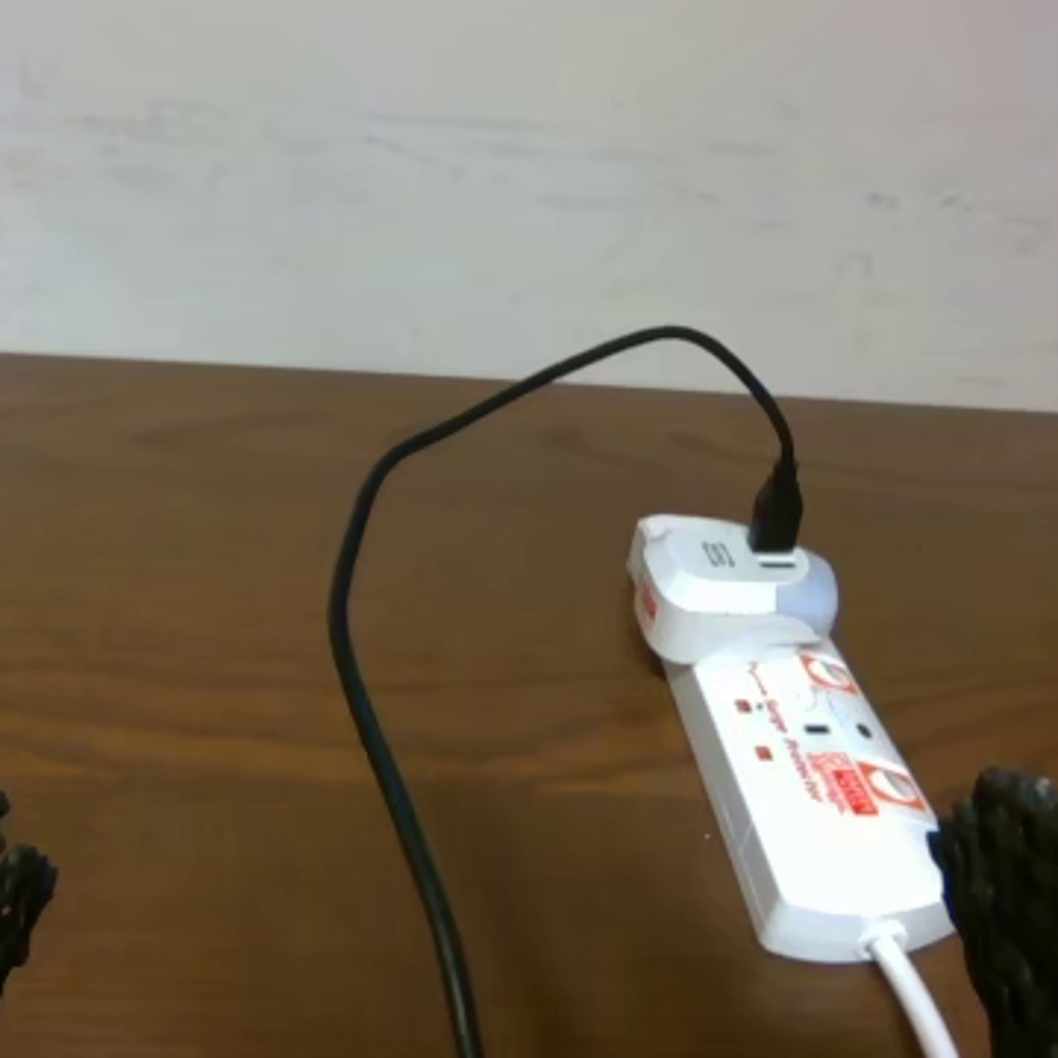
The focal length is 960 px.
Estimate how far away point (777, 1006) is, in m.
0.259
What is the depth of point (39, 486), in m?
0.469
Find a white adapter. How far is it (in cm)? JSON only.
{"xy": [818, 797], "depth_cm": 29.3}
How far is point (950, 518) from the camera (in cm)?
49.7
